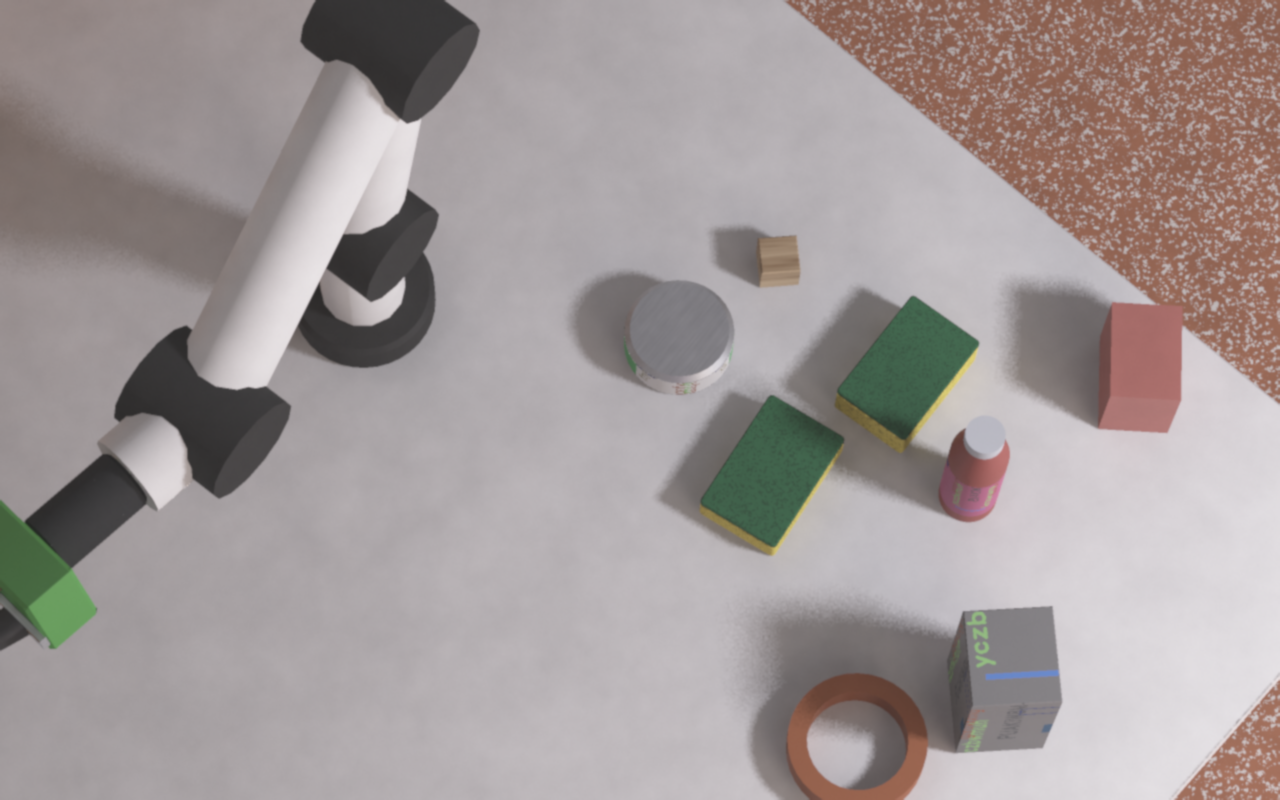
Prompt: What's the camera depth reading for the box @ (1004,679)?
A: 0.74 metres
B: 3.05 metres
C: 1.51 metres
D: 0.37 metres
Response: B: 3.05 metres

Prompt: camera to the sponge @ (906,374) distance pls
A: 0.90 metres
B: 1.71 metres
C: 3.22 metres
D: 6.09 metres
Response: C: 3.22 metres

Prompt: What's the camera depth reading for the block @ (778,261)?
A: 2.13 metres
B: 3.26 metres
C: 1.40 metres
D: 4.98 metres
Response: B: 3.26 metres

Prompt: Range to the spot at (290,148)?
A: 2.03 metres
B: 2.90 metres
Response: B: 2.90 metres

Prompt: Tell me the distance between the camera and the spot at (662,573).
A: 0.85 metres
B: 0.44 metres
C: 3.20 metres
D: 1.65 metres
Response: C: 3.20 metres

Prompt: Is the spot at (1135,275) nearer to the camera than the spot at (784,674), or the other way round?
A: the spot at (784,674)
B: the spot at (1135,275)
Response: A: the spot at (784,674)

